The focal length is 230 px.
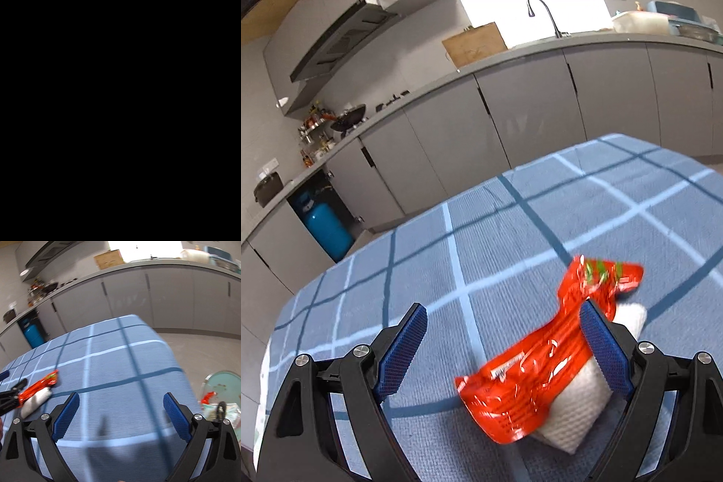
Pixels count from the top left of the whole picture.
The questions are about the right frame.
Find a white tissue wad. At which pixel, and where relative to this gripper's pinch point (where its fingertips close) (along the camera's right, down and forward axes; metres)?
(578,415), offset (0.043, 0.066, -0.034)

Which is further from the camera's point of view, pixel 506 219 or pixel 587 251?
pixel 506 219

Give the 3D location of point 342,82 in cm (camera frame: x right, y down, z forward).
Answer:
(-130.4, -141.0, 140.5)

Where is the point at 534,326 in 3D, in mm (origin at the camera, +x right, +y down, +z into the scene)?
(41, 68, 169)

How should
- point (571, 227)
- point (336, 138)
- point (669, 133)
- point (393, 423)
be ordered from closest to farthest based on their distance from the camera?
point (393, 423) < point (571, 227) < point (669, 133) < point (336, 138)

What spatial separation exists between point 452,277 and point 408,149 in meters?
1.183

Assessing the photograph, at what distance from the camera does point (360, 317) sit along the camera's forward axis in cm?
26.3

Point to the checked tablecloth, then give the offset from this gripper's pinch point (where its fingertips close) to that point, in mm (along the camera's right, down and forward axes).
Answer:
(466, 237), offset (-30, -41, 160)

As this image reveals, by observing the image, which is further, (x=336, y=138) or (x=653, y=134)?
(x=336, y=138)

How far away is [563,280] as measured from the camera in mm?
178

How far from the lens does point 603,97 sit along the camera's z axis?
80.1cm

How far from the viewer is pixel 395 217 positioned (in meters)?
1.587

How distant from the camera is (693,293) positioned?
0.393 ft

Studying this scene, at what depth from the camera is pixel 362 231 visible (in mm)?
1783

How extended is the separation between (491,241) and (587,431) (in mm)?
214

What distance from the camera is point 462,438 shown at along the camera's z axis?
0.118 m

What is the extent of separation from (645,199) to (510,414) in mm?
254

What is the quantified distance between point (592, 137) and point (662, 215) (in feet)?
3.199

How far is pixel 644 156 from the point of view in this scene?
0.910ft
